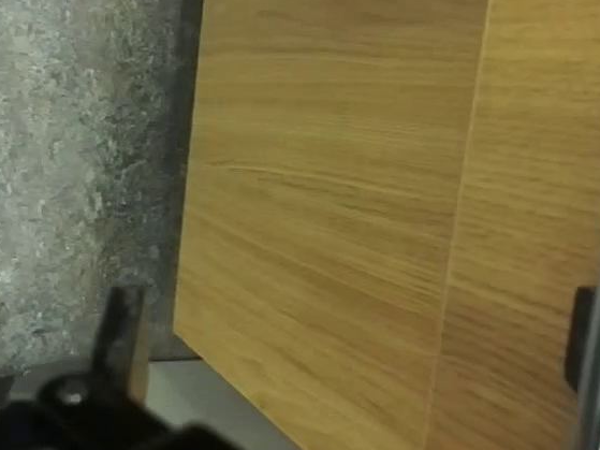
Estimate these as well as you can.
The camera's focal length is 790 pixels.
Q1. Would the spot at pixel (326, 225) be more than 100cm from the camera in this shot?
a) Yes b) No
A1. b

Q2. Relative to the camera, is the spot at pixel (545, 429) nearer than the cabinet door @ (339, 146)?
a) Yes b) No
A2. a

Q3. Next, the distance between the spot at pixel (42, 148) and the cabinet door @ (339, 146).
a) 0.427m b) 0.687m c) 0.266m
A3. a

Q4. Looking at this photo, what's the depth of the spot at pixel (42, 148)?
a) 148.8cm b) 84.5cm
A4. b

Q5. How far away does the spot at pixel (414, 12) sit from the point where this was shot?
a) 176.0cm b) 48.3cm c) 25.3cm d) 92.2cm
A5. b

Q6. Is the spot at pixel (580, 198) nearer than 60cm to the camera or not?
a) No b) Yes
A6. b

